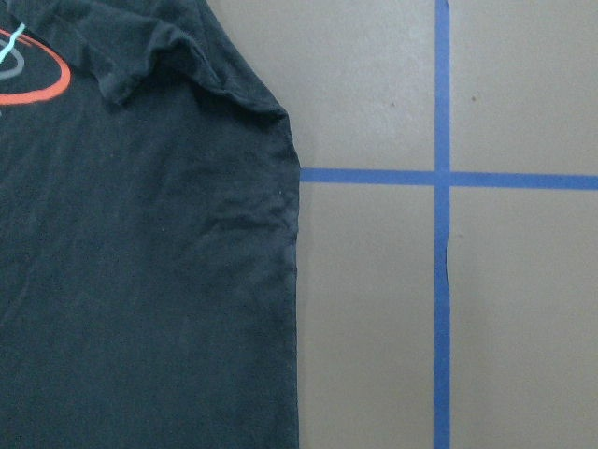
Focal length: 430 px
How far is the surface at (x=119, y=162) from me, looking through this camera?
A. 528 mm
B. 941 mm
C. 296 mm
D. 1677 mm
C
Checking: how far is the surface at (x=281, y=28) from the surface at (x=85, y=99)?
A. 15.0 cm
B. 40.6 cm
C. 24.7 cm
A
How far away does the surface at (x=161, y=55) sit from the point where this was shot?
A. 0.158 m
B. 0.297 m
B
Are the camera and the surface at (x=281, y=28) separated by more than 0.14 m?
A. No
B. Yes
B
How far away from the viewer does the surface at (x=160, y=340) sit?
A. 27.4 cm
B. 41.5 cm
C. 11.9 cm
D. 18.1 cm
A
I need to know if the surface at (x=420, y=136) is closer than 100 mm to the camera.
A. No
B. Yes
A
